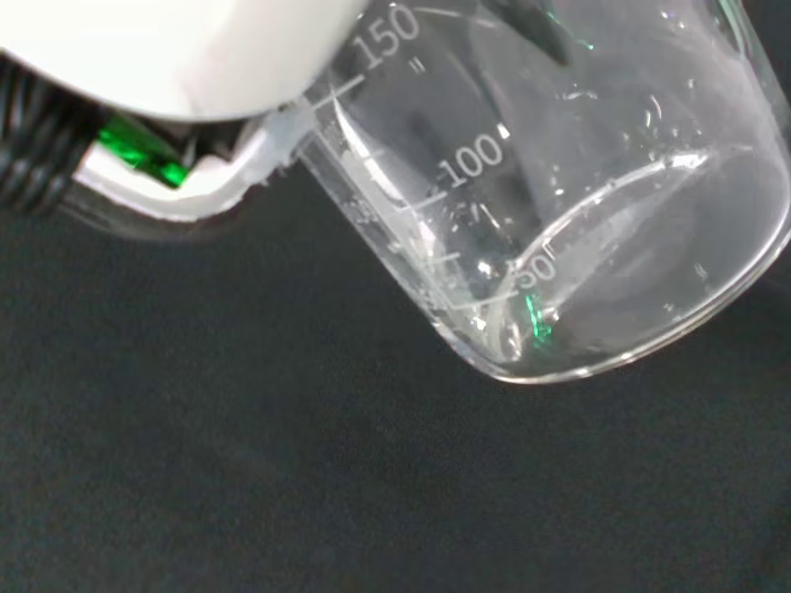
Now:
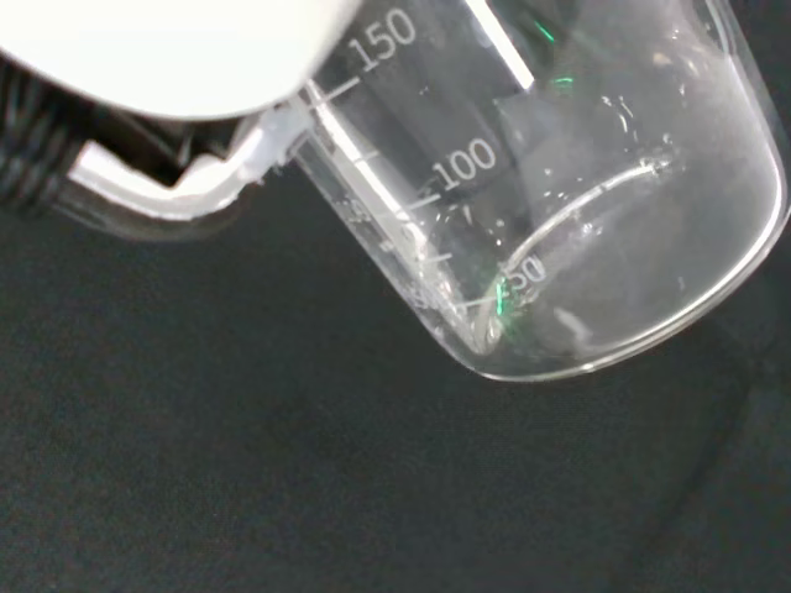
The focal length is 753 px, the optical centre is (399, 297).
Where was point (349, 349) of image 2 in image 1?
[403, 365]
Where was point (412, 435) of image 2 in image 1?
[479, 451]
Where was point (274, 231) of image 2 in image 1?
[318, 255]
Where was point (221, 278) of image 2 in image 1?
[269, 305]
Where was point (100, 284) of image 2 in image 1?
[153, 321]
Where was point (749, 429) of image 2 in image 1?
out of view
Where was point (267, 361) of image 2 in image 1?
[321, 384]
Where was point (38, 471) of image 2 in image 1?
[103, 510]
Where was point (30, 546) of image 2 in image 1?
[97, 588]
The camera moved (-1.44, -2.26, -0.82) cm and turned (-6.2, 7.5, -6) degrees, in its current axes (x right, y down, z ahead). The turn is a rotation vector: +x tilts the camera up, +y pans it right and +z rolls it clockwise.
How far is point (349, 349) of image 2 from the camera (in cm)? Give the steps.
In image 1: (403, 365)
Lens distortion: small
Without the rotation = (403, 365) rotated by (6.2, -7.5, 6) degrees = (301, 278)
Disparity in y = 278 - 349 = -71 px
Pixels from centre = 278 - 297 = -19 px
Depth = (focal length * move down - pixels from centre * move ahead) / disparity = (753 * (-2.26) - (-19) * (-0.82)) / (-71) = (-1701.78 - 15.58) / (-71) = -1717.36 / (-71) = 24.2 cm
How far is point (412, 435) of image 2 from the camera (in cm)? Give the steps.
In image 1: (479, 451)
Lens distortion: small
Without the rotation = (479, 451) rotated by (6.2, -7.5, 6) degrees = (368, 369)
Disparity in y = 369 - 435 = -66 px
Pixels from centre = 369 - 297 = 72 px
Depth = (focal length * move down - pixels from centre * move ahead) / disparity = (753 * (-2.26) - 72 * (-0.82)) / (-66) = (-1701.78 - (-59.04)) / (-66) = -1642.74 / (-66) = 24.9 cm
